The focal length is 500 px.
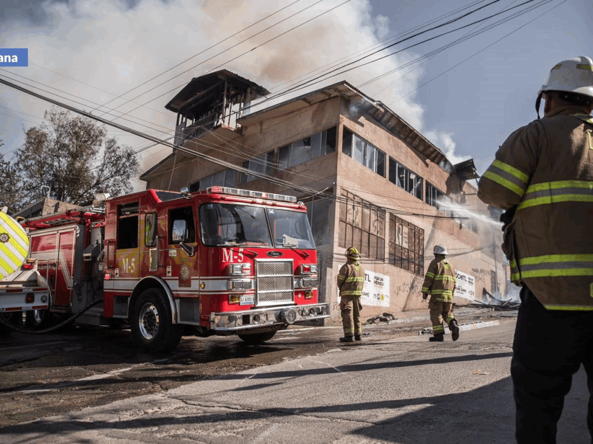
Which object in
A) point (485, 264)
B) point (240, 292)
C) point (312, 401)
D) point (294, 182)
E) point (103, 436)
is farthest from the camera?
point (485, 264)

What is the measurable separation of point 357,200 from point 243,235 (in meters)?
10.7

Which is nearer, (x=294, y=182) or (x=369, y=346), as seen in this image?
(x=369, y=346)

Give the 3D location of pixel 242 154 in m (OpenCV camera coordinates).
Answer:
(-2.36, -2.94, 21.97)

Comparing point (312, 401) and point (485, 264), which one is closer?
point (312, 401)

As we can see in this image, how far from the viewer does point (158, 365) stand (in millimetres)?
7096

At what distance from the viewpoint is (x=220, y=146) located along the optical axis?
23.4m

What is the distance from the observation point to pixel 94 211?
1084 cm

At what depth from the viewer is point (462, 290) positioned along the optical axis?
28650 mm

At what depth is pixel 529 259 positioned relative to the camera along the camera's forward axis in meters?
2.10

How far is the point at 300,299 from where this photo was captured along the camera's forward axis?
856 centimetres

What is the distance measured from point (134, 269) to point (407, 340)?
4.94 m

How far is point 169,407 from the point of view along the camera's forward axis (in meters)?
4.48

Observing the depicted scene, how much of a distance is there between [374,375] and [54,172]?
2527 cm

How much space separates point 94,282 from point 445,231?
2039cm

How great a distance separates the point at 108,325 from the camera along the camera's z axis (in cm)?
986

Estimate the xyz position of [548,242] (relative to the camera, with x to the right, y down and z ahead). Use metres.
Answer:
(1.04, 0.08, 2.04)

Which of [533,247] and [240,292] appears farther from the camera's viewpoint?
[240,292]

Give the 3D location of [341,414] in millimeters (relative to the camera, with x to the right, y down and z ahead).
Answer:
(349, 1481, 3846)

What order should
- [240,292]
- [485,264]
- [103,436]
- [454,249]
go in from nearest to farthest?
[103,436], [240,292], [454,249], [485,264]

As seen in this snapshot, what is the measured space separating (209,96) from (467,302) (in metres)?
18.7

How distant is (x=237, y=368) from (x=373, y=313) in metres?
12.3

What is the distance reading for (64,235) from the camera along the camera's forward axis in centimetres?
1115
